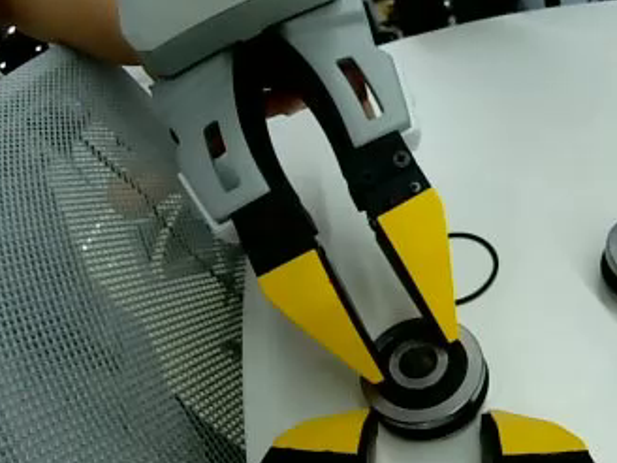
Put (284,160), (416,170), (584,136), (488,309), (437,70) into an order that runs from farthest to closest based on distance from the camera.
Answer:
1. (437,70)
2. (284,160)
3. (584,136)
4. (488,309)
5. (416,170)

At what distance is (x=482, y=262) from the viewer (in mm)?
159

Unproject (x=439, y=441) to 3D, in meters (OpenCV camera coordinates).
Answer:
(0.038, 0.069, 0.112)

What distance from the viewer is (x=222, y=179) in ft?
0.416

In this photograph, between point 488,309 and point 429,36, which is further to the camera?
point 429,36

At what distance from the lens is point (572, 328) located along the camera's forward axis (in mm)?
118

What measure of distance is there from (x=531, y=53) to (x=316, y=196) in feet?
0.893

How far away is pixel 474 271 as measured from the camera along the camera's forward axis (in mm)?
158

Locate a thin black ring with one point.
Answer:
[471,266]

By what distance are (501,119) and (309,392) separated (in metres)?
0.216

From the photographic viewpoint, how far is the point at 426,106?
0.297 meters

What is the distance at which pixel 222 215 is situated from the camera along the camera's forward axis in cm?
12.4

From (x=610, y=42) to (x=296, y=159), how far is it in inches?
13.83

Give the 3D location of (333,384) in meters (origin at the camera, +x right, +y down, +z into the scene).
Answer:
(0.007, 0.058, 0.146)

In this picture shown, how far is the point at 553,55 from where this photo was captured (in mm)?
306

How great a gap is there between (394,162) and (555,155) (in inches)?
5.49

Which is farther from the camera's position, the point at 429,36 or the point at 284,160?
the point at 429,36

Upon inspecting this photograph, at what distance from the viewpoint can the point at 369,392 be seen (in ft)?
0.395
